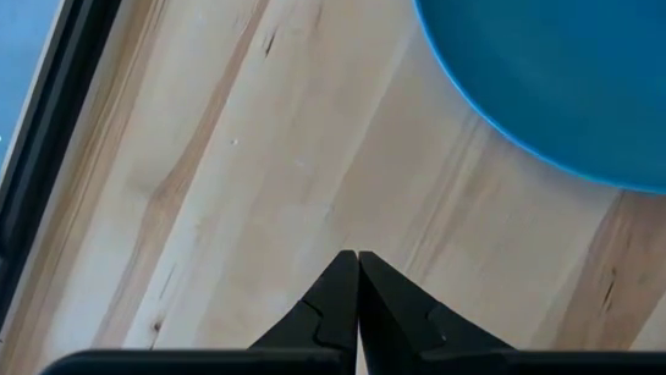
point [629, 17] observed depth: 198 mm
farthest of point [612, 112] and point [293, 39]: Point [293, 39]
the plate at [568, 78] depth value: 201 mm
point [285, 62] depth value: 230 mm
